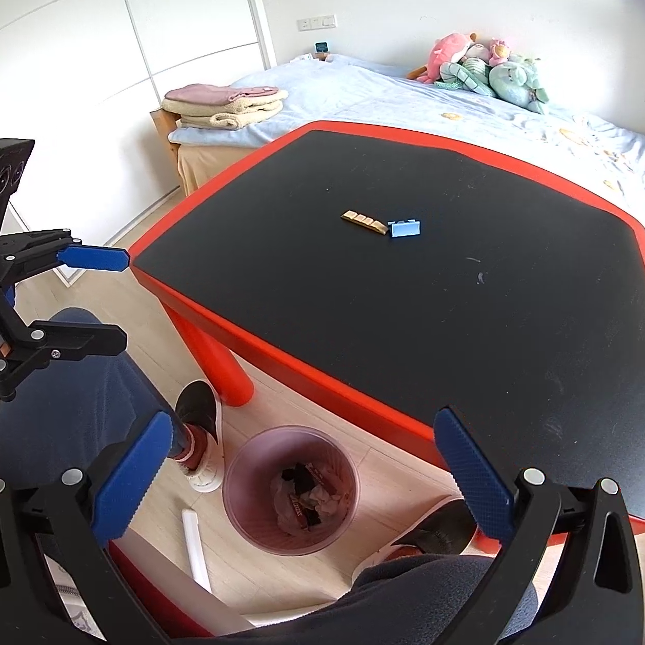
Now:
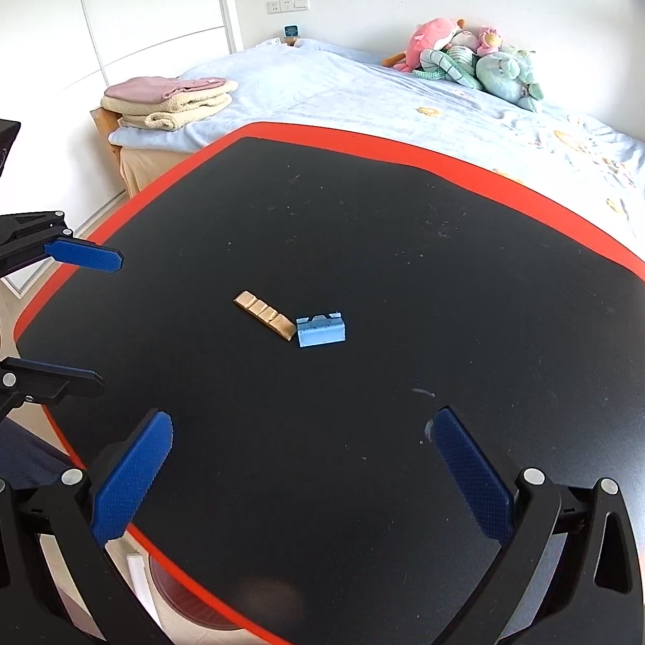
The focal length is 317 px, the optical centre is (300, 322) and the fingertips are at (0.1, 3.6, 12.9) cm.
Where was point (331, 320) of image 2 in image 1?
[409, 222]
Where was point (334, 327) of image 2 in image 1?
[414, 223]
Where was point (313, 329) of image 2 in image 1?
[401, 224]
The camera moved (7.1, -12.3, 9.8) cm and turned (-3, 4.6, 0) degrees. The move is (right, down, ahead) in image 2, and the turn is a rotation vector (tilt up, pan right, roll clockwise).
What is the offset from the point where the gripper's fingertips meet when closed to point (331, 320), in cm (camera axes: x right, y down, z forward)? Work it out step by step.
Same point in image 1: (409, 222)
Lens distortion: too large to triangulate
Depth by eye ≈ 21.7 cm
Right of the camera = (x − centre x) × depth / focal length = (331 − 300) × 21.7 / 317 = 2.1 cm
Down from the camera = (y − centre y) × depth / focal length = (320 − 322) × 21.7 / 317 = -0.1 cm
From the fingertips = (right, down, depth) − fingertips = (2.1, -0.1, 21.7) − (0.1, 3.6, 12.9) = (2.0, -3.7, 8.8) cm
Would the fingertips close on that exact spot? no
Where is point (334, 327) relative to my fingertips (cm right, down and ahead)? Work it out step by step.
Same point in image 1: (414, 223)
Lens distortion: too large to triangulate
Depth by eye ≈ 21.1 cm
Right of the camera = (x − centre x) × depth / focal length = (334 − 300) × 21.1 / 317 = 2.3 cm
Down from the camera = (y − centre y) × depth / focal length = (327 − 322) × 21.1 / 317 = 0.3 cm
From the fingertips = (right, down, depth) − fingertips = (2.3, 0.3, 21.1) − (0.1, 3.6, 12.9) = (2.2, -3.3, 8.2) cm
Would the fingertips close on that exact spot? no
